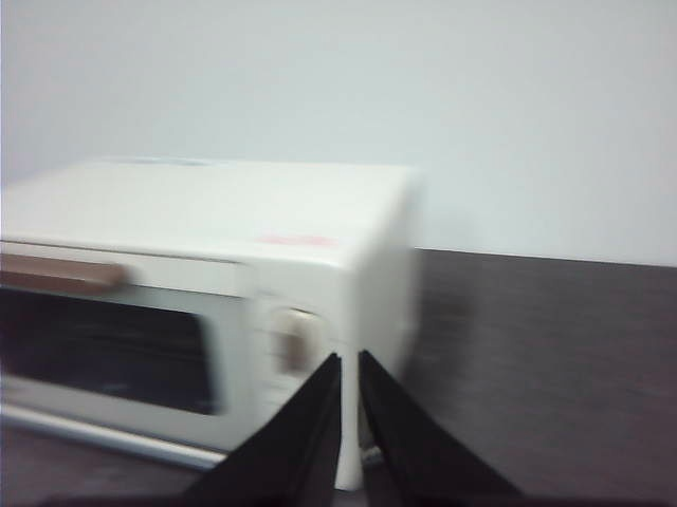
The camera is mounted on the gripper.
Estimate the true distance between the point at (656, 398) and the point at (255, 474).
About 18.9 inches.

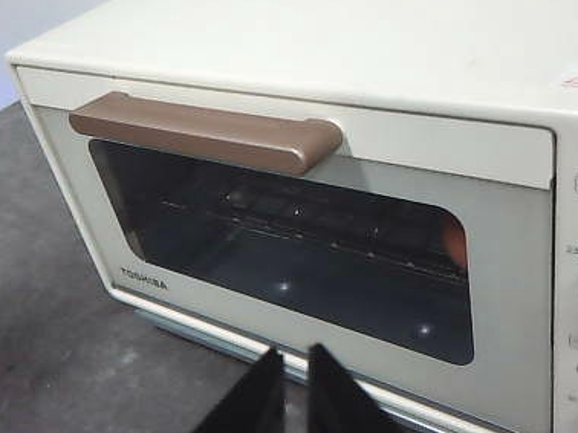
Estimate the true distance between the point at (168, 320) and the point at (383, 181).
About 8.9 inches.

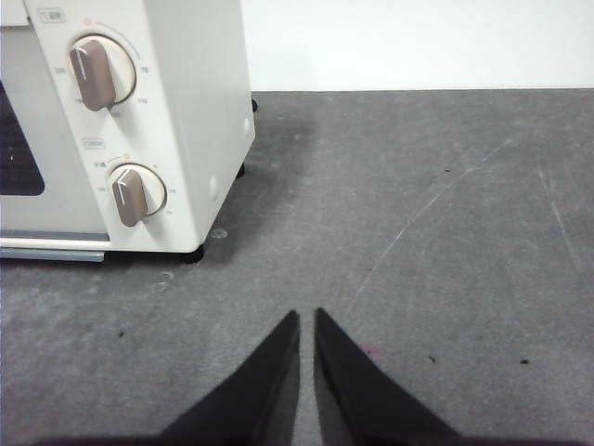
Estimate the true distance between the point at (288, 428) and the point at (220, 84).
About 11.1 inches.

